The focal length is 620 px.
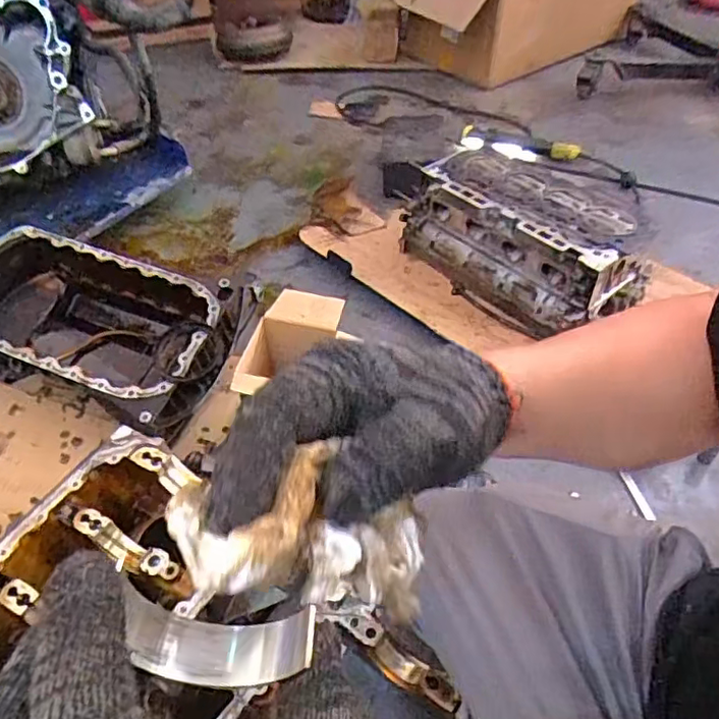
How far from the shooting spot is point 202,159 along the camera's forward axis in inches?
67.96

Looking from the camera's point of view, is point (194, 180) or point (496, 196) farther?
point (194, 180)

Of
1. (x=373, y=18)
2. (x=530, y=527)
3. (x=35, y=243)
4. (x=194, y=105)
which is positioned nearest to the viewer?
(x=530, y=527)

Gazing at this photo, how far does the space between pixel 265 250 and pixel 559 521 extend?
0.96 m

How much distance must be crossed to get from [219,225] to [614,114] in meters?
1.26

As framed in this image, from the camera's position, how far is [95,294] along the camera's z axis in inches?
46.33

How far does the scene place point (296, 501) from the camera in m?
0.20

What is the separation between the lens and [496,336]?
46.91 inches

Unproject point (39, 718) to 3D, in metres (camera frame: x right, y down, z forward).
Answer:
(-0.073, 0.082, 0.139)

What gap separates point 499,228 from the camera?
1207 millimetres

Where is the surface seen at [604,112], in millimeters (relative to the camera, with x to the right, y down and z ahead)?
(756, -761, 1945)

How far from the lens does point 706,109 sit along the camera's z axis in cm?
191.8

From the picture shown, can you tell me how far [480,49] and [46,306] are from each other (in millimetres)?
1543

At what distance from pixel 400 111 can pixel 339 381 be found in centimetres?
178.7

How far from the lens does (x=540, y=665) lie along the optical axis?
48.5 centimetres

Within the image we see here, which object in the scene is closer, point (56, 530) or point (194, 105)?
point (56, 530)

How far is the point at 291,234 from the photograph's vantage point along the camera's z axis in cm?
141.9

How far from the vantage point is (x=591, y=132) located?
6.277ft

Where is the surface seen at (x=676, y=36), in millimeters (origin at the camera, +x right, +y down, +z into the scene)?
(1159, -1179, 2312)

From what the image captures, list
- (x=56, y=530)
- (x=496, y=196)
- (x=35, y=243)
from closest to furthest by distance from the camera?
(x=56, y=530) → (x=35, y=243) → (x=496, y=196)

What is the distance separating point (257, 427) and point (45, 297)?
112.6 centimetres

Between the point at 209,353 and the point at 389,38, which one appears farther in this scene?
the point at 389,38

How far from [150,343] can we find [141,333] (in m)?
0.04
